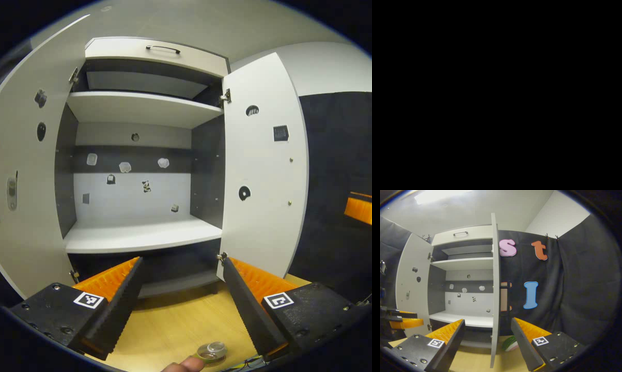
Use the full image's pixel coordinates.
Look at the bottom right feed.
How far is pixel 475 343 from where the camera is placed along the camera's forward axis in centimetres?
55.0

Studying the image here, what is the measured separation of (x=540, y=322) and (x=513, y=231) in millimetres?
1302

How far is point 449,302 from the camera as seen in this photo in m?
0.746

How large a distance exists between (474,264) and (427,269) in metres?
0.354

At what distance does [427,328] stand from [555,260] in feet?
4.985

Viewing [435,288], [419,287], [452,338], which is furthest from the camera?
[435,288]

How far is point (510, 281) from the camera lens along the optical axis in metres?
0.908

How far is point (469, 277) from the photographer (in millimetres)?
784

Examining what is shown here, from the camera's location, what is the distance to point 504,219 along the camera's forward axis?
5.673 ft

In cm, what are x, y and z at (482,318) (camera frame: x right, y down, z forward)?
(-13.2, 33.5, 64.1)

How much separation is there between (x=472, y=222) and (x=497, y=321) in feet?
7.702

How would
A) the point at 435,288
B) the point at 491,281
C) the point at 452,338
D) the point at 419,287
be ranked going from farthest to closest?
the point at 491,281
the point at 435,288
the point at 419,287
the point at 452,338

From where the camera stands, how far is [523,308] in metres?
0.908

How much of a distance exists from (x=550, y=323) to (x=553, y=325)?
0.259ft

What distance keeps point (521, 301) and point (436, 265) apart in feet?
2.915

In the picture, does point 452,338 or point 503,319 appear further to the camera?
point 503,319

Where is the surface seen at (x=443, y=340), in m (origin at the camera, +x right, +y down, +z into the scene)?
(-0.060, 0.076, 0.064)

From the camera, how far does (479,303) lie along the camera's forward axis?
766mm

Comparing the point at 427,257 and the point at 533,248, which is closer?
the point at 427,257

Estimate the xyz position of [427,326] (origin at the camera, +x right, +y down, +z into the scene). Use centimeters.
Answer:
(-51.8, 38.8, 41.4)

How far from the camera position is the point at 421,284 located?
41.1cm

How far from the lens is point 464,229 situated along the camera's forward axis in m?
0.552

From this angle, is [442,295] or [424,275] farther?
[442,295]
